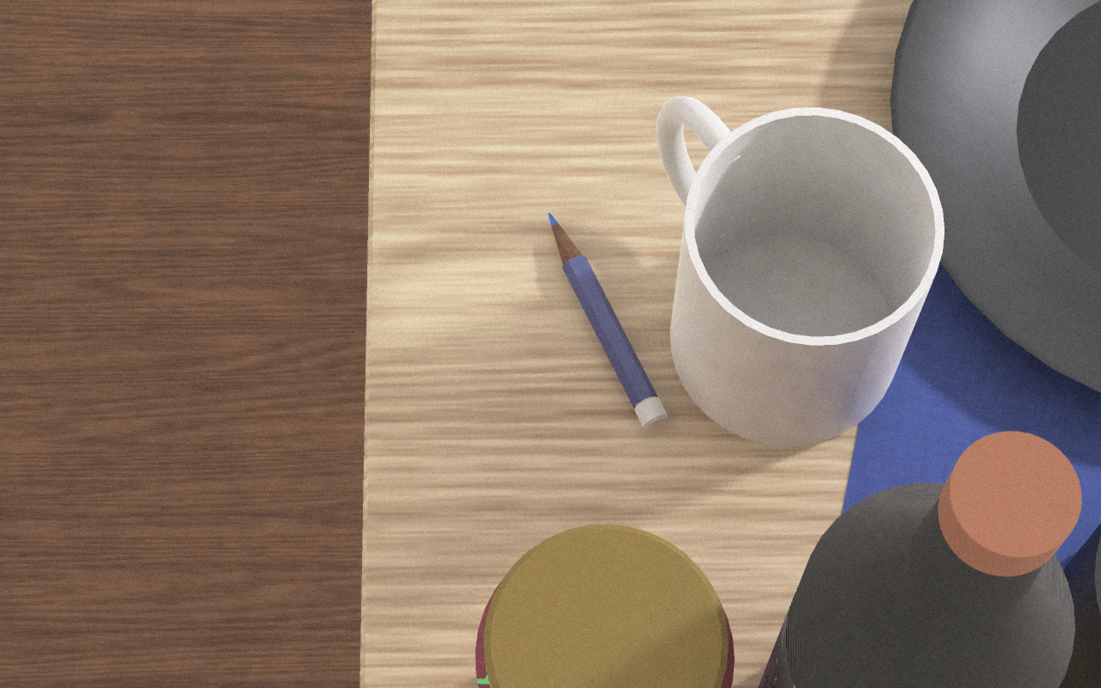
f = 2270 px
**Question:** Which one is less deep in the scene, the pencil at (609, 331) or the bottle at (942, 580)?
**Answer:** the bottle

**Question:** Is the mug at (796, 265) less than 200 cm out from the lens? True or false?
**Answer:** true

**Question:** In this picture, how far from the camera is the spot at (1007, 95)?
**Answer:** 88 cm

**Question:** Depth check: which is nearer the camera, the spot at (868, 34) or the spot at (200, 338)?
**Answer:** the spot at (868, 34)

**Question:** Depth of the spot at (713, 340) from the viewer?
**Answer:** 77 cm

